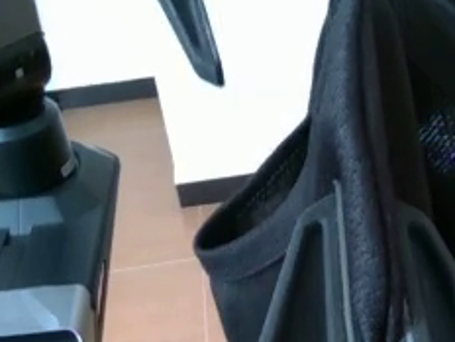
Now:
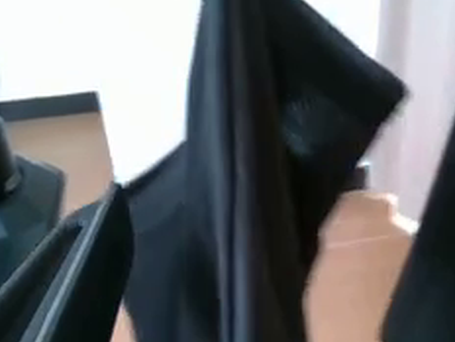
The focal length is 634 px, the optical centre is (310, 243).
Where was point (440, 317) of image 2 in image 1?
out of view
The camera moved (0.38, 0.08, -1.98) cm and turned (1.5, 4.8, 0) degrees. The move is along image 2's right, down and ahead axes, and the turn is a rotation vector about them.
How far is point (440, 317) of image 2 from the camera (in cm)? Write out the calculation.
Match in image 1: out of view, so can't triangulate
Estimated depth: about 76.9 cm
